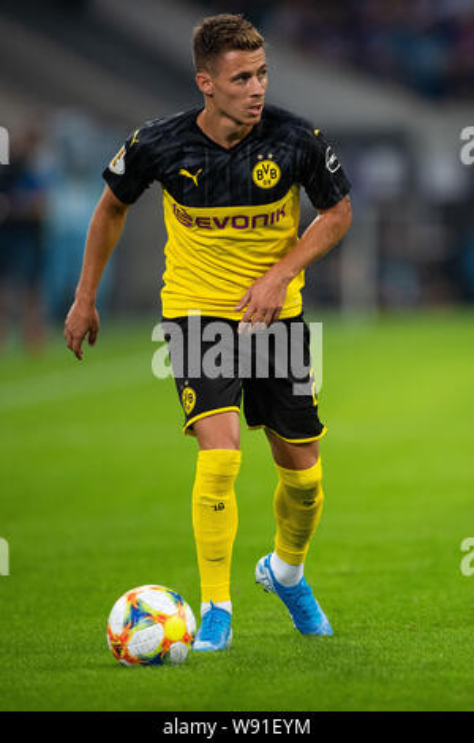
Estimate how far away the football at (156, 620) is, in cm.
887.5
